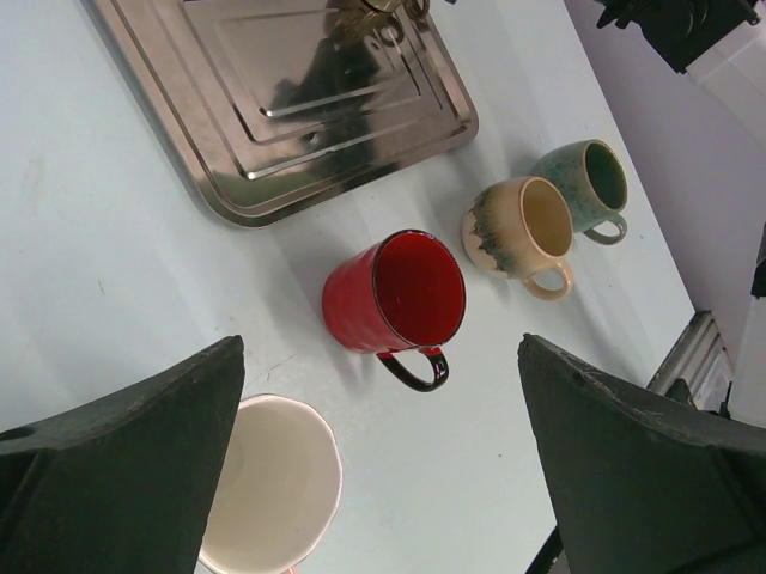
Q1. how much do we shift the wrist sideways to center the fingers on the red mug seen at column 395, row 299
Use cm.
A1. right: 1 cm

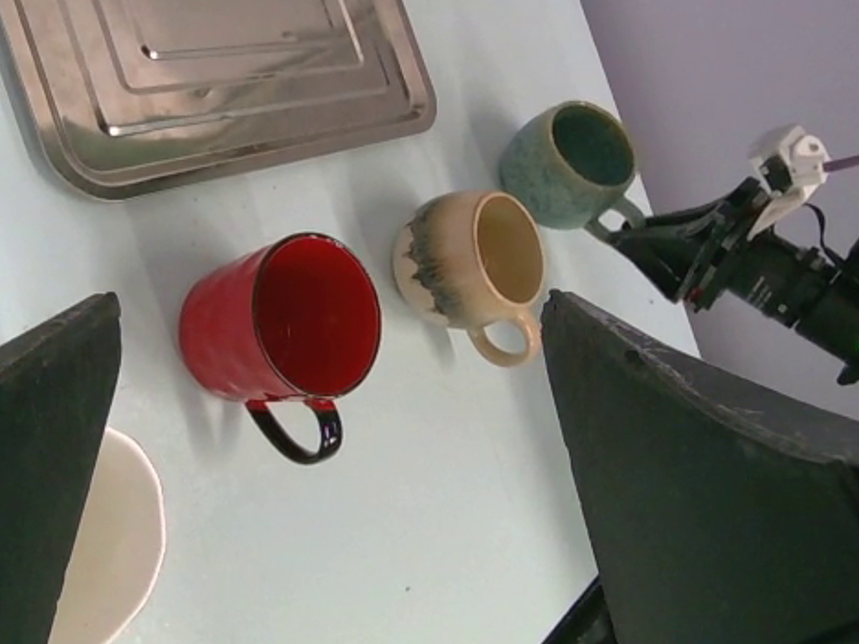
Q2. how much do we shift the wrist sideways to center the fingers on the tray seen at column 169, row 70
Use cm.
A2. left: 11 cm

